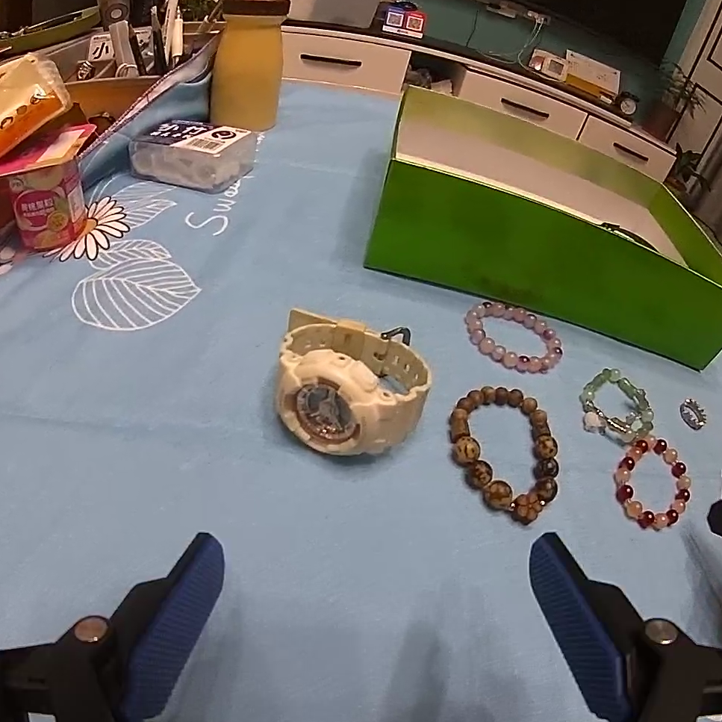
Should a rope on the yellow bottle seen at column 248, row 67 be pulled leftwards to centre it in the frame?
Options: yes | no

no

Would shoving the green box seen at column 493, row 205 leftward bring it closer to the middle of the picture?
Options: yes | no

yes

